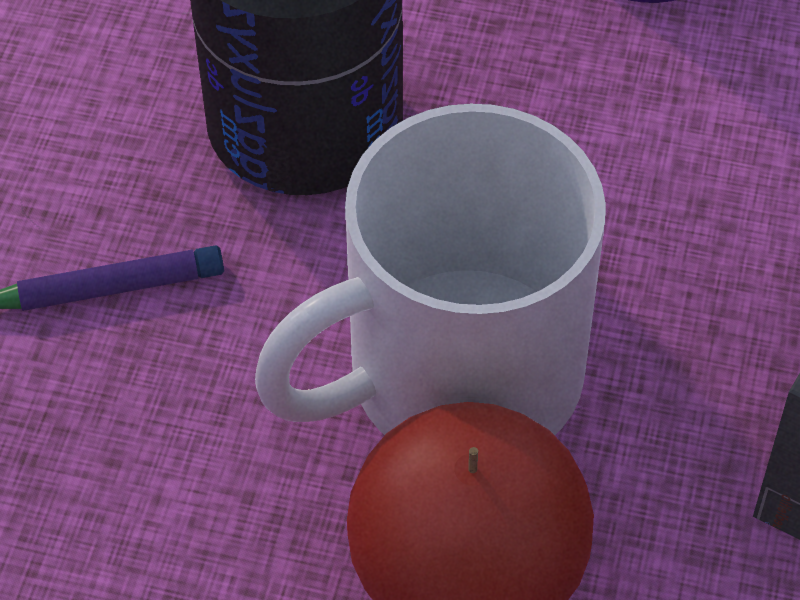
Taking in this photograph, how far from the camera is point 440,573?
22.63 inches

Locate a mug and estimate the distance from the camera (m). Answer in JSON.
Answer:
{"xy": [458, 242], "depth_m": 0.679}

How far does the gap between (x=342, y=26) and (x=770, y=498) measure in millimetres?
194

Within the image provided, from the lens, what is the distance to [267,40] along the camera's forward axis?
642mm

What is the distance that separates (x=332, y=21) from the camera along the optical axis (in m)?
0.638

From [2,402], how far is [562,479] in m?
0.192

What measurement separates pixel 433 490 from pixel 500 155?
0.116 metres

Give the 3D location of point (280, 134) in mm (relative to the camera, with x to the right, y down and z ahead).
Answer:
(-39, -54, 681)

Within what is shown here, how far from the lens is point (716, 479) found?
0.653 m

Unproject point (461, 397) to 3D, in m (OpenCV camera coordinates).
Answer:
(0.018, 0.029, 0.621)

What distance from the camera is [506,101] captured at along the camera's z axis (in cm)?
73.7

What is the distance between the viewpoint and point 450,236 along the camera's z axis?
0.675m

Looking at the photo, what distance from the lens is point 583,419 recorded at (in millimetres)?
665

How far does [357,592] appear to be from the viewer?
2.073 feet

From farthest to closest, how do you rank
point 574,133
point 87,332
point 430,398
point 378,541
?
point 574,133, point 87,332, point 430,398, point 378,541

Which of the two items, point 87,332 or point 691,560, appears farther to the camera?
point 87,332

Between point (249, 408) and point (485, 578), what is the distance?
125mm

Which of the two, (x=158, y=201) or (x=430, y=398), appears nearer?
(x=430, y=398)
